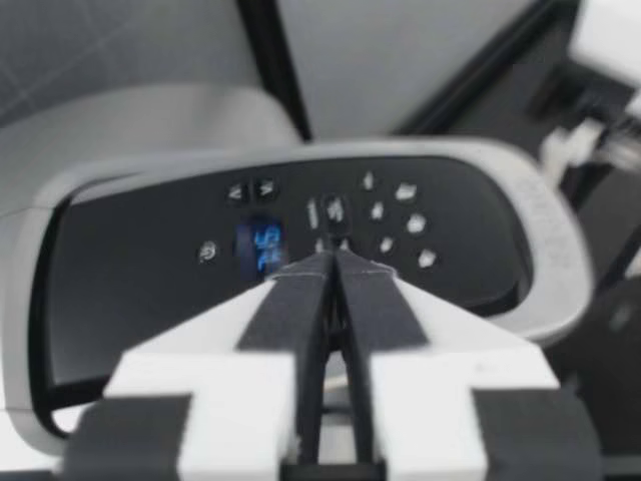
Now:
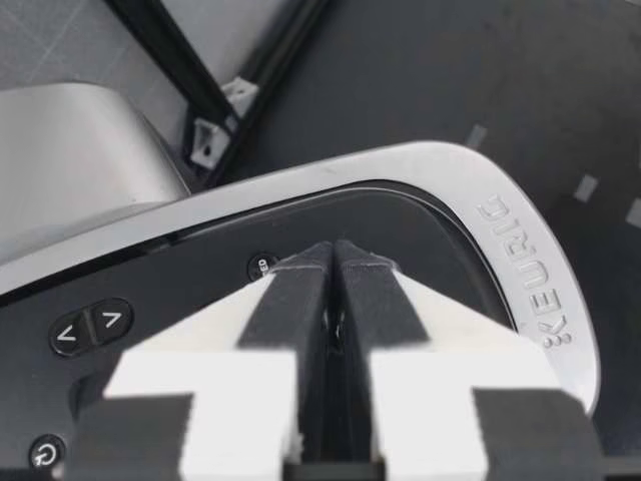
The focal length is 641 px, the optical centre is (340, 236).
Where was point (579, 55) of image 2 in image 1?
[616, 237]
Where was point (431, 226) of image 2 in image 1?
[482, 184]
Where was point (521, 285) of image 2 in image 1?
[538, 230]
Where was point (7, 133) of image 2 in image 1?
[215, 108]
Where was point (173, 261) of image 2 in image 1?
[312, 169]
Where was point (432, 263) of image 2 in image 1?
[479, 202]
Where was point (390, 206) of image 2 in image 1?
[456, 168]
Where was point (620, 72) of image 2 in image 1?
out of view
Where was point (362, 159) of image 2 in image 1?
[442, 143]
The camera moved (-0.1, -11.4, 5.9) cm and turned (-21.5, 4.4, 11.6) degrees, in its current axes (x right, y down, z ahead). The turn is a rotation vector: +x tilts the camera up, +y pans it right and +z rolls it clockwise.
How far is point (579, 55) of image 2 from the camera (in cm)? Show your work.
Match in image 1: (616, 237)
Lens distortion: small
Without the rotation = (616, 237) rotated by (21.5, -4.4, -11.6) degrees = (550, -66)
Shift in y = -66 - 55 = -121 px
Pixels from centre = -66 - 236 = -302 px
Depth = (focal length * move down - pixels from centre * move ahead) / shift = (641 * (-11.4) - (-302) * 5.9) / (-121) = (-7307.4 - (-1781.8)) / (-121) = -5525.6 / (-121) = 45.7 cm
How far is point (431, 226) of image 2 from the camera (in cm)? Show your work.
Match in image 1: (482, 184)
Lens distortion: small
Without the rotation = (482, 184) rotated by (21.5, -4.4, -11.6) degrees = (404, -101)
Shift in y = -101 - 226 = -327 px
Pixels from centre = -101 - 236 = -337 px
Depth = (focal length * move down - pixels from centre * move ahead) / shift = (641 * (-11.4) - (-337) * 5.9) / (-327) = (-7307.4 - (-1988.3)) / (-327) = -5319.1 / (-327) = 16.3 cm
